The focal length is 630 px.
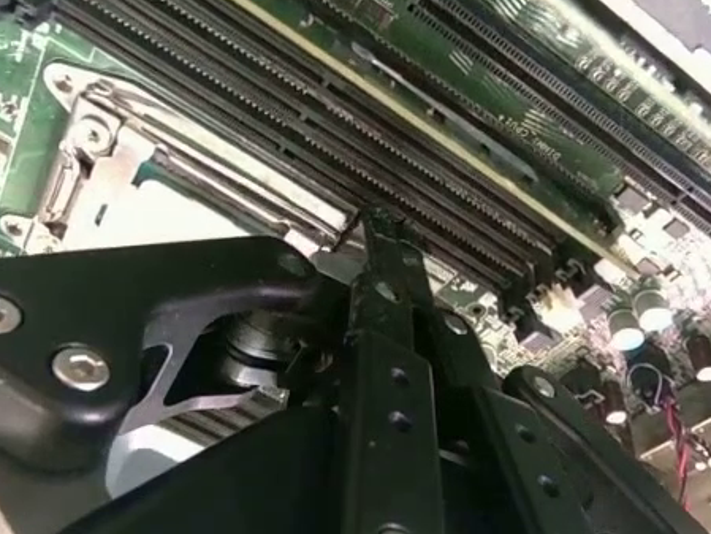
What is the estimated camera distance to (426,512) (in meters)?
0.069

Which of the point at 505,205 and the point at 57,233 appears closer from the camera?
the point at 505,205

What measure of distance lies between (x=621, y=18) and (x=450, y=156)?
82mm

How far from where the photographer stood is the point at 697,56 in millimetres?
66

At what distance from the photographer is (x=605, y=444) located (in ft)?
0.350

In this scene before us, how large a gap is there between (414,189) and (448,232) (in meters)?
0.017

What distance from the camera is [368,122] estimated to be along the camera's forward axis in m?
0.147

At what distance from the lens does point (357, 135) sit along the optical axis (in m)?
0.150

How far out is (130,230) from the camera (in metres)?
0.171

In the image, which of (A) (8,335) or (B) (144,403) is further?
(B) (144,403)

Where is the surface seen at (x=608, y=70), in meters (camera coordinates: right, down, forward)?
(0.054, -0.042, 0.136)

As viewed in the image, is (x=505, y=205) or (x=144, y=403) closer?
(x=144, y=403)

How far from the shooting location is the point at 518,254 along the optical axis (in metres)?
0.163

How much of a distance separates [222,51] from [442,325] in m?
0.078

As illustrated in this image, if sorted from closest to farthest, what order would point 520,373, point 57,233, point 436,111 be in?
point 520,373, point 436,111, point 57,233

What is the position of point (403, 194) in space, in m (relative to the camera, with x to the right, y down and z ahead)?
(0.012, -0.018, 0.158)

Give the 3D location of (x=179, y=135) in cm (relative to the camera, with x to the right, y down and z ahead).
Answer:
(-4.4, -3.3, 15.6)

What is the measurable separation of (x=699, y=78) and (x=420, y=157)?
8.6 cm

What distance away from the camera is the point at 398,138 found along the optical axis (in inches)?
5.81

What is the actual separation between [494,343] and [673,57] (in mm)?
132

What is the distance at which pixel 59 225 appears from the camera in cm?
17.5

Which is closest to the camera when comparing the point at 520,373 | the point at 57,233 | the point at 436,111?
the point at 520,373

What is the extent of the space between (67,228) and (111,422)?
0.406 ft
